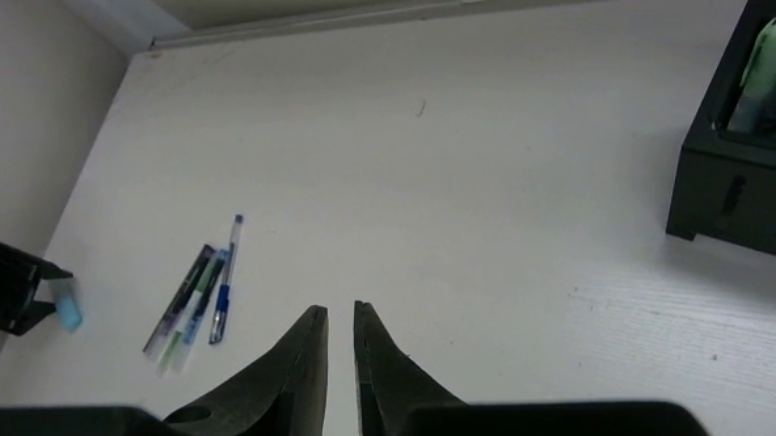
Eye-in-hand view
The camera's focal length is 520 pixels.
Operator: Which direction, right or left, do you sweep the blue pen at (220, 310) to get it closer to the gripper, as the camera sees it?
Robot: right
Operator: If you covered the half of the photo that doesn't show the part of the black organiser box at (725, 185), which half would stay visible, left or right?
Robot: right
